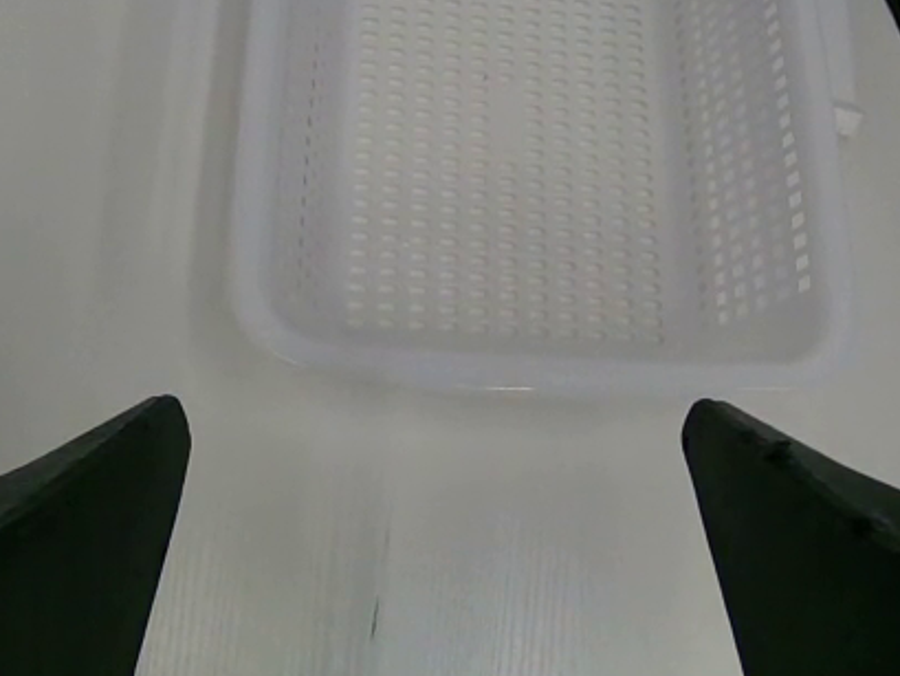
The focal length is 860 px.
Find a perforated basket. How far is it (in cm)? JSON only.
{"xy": [535, 157], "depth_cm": 48.1}
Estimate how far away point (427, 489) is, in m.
0.42
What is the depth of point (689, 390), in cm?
35.0
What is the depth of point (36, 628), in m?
0.09
